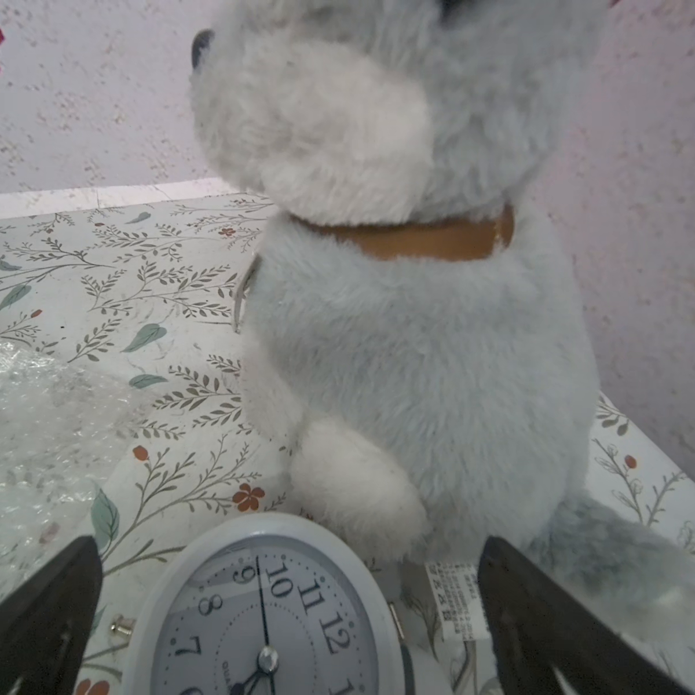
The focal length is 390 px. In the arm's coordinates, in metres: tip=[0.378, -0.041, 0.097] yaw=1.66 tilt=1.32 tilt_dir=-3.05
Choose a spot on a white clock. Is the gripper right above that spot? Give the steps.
White clock: at (269, 619)
Where the gripper would land: (292, 626)
Gap right in the image ≈ -0.008 m
Gap up in the image ≈ 0.002 m
Image right, in the arm's axes = (cos(yaw), sin(yaw)) = (cos(1.66), sin(1.66)) = (-0.089, 0.996)
Image up, in the arm's axes = (-sin(yaw), cos(yaw)) = (-0.996, -0.089)
Move = gap right · image right + gap up · image up = -0.008 · (-0.089, 0.996) + 0.002 · (-0.996, -0.089) = (-0.001, -0.008) m
Target = tip + move = (0.378, -0.041) + (-0.001, -0.008) = (0.377, -0.049) m
Length of the move = √((-0.001)² + (-0.008)²) = 0.008 m
Lined up (within 0.02 m)? 0.008 < 0.02, so yes
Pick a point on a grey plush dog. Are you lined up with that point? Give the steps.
Grey plush dog: at (402, 359)
Where the gripper would land: (292, 626)
Gap right in the image ≈ 0.034 m
Gap up in the image ≈ 0.049 m
Image right, in the arm's axes = (cos(yaw), sin(yaw)) = (cos(1.66), sin(1.66)) = (-0.089, 0.996)
Image up, in the arm's axes = (-sin(yaw), cos(yaw)) = (-0.996, -0.089)
Move = gap right · image right + gap up · image up = 0.034 · (-0.089, 0.996) + 0.049 · (-0.996, -0.089) = (-0.052, 0.030) m
Target = tip + move = (0.378, -0.041) + (-0.052, 0.030) = (0.326, -0.011) m
Length of the move = √((-0.052)² + 0.030²) = 0.060 m
Lined up (within 0.02 m)? 0.060 ≥ 0.02, so no
